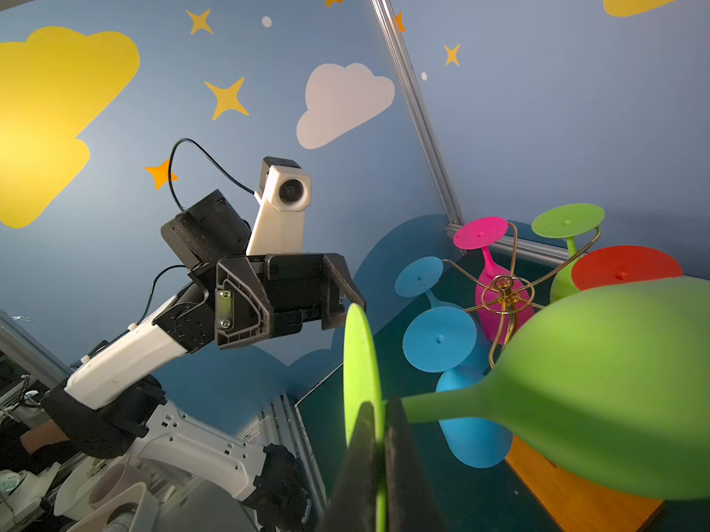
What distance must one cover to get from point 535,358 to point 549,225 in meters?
0.30

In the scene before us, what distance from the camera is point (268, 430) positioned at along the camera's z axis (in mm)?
825

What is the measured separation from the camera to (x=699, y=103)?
1.210 ft

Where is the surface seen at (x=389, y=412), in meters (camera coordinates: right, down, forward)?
(0.010, 0.038, 0.087)

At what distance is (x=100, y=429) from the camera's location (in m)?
0.43

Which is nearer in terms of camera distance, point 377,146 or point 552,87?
point 552,87

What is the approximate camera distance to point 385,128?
82.1 cm

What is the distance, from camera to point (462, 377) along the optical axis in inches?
12.57

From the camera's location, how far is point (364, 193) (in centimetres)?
84.6

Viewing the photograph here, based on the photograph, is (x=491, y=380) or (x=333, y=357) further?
(x=333, y=357)

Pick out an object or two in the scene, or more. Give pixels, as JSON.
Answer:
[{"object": "pink glass", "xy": [480, 233]}]

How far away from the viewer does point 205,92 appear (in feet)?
2.13

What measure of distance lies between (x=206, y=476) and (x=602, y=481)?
1.866 feet

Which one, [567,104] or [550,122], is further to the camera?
[550,122]

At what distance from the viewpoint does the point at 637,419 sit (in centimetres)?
9.9

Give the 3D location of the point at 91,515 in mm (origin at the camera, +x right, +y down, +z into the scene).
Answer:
(-597, 531, 768)

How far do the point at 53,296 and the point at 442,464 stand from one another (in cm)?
81.3

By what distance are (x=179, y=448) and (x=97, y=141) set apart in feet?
1.82
